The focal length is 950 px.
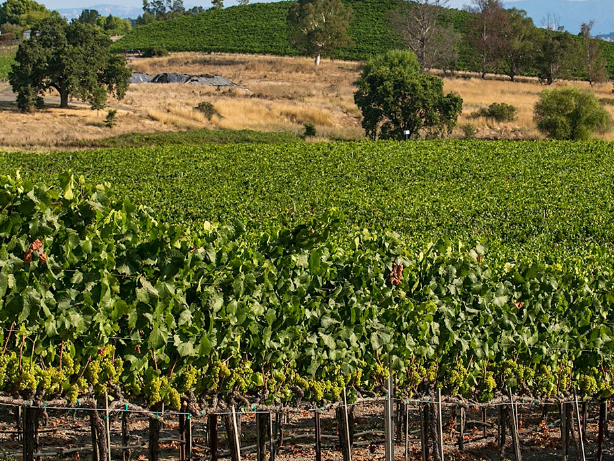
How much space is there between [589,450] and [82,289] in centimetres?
1145

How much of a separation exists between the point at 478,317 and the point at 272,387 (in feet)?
11.6

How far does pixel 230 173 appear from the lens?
52.2m

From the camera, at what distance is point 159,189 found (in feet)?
155

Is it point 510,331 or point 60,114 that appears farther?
point 60,114

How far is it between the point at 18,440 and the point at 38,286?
6879 millimetres

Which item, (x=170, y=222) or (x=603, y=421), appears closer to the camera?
(x=603, y=421)

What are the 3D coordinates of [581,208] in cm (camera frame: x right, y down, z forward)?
(1271, -100, 4315)

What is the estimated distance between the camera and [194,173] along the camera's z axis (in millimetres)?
51725

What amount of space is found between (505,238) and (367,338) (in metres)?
27.4

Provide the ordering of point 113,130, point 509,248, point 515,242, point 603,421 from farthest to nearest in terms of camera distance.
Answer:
point 113,130
point 515,242
point 509,248
point 603,421

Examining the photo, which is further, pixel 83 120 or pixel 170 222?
pixel 83 120

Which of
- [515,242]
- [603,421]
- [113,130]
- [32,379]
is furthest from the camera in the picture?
[113,130]

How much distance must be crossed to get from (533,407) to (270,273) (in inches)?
392

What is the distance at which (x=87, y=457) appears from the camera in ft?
53.2

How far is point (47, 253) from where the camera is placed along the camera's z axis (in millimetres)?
11008

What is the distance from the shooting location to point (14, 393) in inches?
424

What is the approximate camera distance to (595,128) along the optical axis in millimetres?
76494

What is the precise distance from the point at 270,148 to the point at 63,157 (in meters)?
12.8

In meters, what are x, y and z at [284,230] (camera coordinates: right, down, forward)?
(-0.31, 0.01, 12.99)

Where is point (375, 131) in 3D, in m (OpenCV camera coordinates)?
(5.54, -7.98, 76.29)

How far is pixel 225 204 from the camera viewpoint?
142 ft

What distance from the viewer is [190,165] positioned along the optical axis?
53.7 metres
